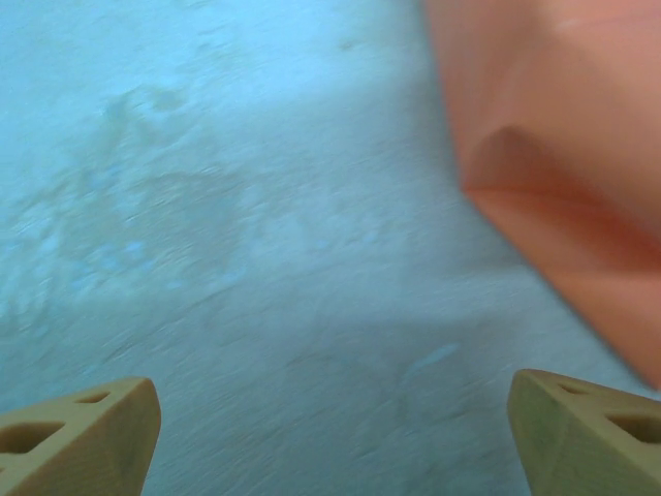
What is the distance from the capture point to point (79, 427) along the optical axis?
0.069m

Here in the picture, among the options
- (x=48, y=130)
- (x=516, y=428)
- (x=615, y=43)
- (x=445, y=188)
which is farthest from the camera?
(x=48, y=130)

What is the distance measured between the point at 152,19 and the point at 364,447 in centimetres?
18.7

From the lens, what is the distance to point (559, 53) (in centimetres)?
6.9

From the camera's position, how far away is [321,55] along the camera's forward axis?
158mm

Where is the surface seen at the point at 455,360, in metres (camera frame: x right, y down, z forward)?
(0.038, 0.034, 0.119)

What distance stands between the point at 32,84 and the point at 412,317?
0.589ft

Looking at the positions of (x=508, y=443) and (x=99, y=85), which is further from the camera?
(x=99, y=85)

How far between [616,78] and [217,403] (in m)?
0.123

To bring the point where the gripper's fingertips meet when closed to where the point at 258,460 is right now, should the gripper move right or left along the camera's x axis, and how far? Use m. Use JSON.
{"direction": "left", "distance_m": 0.020}

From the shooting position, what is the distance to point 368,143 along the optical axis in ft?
0.472

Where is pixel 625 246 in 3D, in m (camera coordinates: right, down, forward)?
(0.087, 0.000, 0.115)

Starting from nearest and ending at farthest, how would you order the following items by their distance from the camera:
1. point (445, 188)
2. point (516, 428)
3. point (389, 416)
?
point (516, 428) → point (389, 416) → point (445, 188)

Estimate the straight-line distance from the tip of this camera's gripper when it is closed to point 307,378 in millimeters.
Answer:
29

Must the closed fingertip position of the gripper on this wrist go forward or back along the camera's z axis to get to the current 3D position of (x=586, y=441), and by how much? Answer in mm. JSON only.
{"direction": "back", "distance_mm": 26}

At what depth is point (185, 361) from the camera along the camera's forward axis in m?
0.126

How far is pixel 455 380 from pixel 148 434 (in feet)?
0.272

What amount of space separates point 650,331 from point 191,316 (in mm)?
134

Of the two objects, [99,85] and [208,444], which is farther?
[99,85]

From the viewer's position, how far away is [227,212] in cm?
14.0

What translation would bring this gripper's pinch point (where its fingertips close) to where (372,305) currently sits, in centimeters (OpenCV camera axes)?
(1.4, -1.6, 3.2)

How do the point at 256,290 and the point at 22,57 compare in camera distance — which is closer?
the point at 256,290

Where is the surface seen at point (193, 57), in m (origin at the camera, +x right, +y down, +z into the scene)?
(-0.054, -0.077, 0.163)

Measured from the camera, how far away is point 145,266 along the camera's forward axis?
0.449 ft

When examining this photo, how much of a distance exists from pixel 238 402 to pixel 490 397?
0.074m

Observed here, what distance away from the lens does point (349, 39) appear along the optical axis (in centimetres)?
15.9

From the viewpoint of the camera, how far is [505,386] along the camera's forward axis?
0.378 feet
